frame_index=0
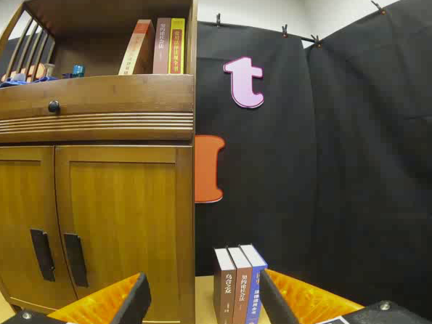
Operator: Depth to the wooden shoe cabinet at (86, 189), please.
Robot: 414 mm
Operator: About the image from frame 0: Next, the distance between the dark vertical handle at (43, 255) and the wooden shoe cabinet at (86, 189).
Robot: 205 mm
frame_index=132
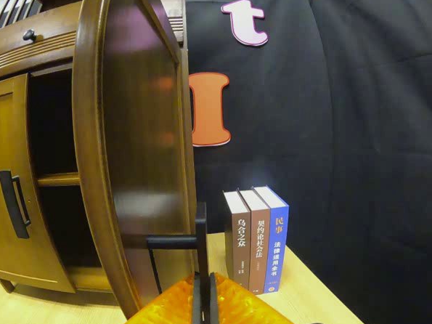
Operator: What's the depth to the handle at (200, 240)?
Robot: 127 mm
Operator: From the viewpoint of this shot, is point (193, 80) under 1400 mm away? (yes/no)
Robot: yes
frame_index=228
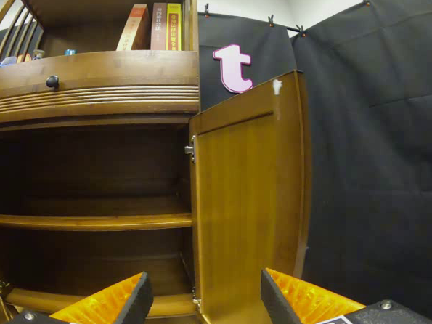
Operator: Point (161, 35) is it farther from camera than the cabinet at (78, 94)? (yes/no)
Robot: yes
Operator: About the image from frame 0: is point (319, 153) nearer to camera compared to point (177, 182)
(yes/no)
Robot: no
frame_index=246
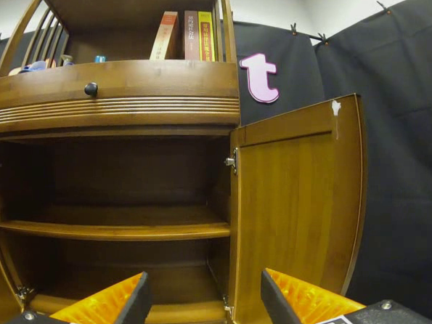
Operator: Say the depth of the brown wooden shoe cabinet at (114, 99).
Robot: 407 mm
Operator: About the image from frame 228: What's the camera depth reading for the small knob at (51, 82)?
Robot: 340 mm
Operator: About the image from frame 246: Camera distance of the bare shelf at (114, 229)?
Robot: 481 mm
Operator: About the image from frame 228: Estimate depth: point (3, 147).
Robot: 509 mm
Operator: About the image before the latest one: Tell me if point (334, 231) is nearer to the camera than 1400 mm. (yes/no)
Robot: yes
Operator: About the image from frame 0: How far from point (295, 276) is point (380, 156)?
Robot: 815 mm
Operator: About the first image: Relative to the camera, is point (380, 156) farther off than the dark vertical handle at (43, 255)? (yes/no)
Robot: yes
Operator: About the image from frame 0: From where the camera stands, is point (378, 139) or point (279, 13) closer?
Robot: point (378, 139)
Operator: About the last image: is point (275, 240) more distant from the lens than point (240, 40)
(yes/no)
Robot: no
